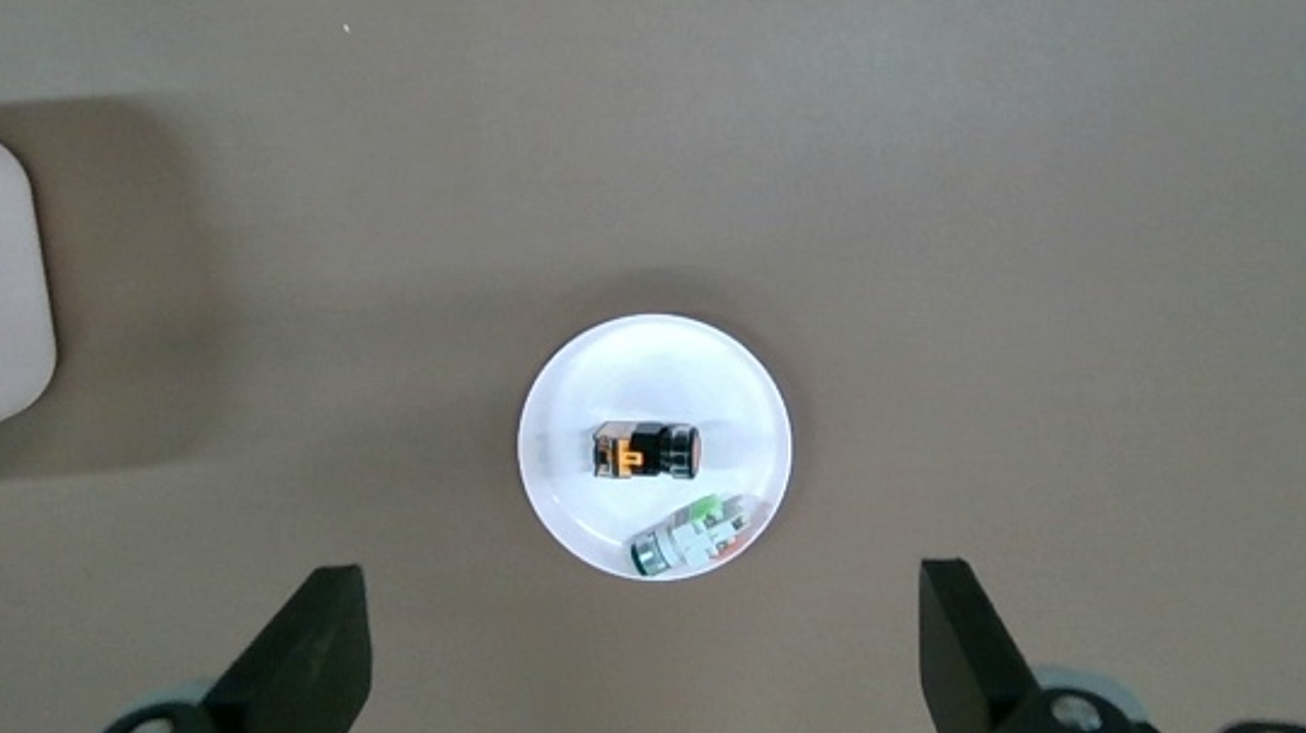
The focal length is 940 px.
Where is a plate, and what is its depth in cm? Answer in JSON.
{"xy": [668, 368], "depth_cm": 63.9}
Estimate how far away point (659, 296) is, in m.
0.638
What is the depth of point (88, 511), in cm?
65.6
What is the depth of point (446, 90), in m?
0.628
